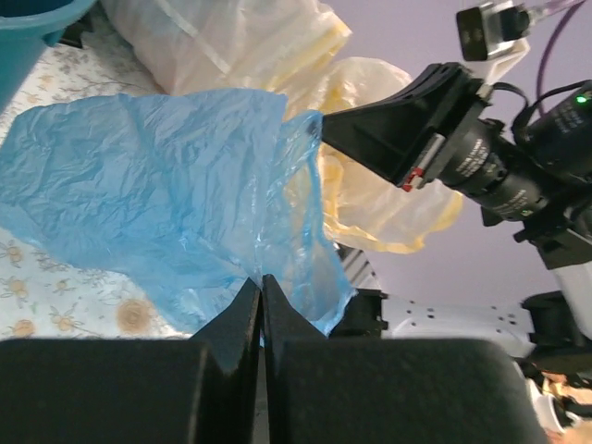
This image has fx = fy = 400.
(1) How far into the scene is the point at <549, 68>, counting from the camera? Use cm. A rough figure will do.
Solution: 67 cm
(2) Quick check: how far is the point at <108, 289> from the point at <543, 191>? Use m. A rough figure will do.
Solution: 0.45 m
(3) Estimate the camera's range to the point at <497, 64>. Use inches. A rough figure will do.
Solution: 12 in
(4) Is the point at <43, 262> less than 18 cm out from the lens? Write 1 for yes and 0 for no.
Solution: 0
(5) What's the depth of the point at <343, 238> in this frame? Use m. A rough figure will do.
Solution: 0.67 m
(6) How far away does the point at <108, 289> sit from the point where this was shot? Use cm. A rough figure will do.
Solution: 45 cm
